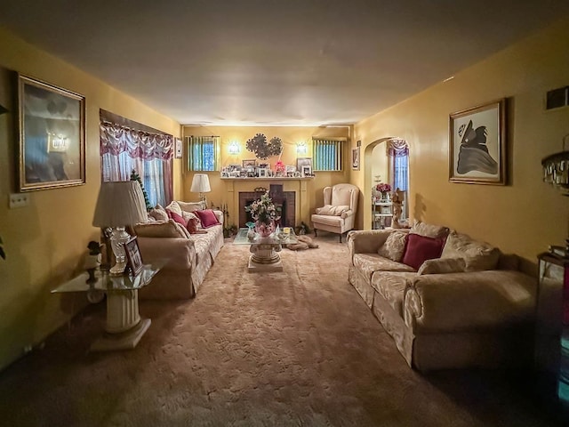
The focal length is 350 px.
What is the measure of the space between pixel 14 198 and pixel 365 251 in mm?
3367

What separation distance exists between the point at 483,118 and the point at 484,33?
853mm

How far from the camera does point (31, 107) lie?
274cm

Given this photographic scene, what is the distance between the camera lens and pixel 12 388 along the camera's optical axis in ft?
7.40

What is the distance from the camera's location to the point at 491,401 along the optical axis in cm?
212

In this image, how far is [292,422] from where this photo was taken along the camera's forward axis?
195 cm

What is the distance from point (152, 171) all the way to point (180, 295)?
2.74m

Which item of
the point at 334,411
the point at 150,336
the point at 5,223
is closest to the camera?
the point at 334,411

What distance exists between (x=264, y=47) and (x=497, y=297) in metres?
2.48

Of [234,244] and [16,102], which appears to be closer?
[16,102]

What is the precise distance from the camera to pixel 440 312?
7.65 ft

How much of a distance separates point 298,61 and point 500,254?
234 centimetres

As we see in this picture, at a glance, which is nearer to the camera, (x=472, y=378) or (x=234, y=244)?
(x=472, y=378)

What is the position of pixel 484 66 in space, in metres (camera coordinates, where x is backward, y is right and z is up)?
(-3.14, 1.77, 1.31)

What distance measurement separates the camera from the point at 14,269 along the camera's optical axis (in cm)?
258

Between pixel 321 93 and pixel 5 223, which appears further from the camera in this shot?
pixel 321 93

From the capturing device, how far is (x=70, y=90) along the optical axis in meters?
3.27

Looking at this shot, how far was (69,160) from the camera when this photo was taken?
10.8 feet

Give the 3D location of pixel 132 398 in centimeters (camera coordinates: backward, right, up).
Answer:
(-214, -92, -112)

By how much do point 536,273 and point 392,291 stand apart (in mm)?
1033

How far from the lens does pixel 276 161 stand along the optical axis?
7.77 metres

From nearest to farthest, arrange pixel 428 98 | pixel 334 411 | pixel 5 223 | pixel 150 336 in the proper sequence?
pixel 334 411 < pixel 5 223 < pixel 150 336 < pixel 428 98

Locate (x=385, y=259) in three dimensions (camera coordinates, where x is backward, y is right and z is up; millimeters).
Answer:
(-3844, 1095, -497)
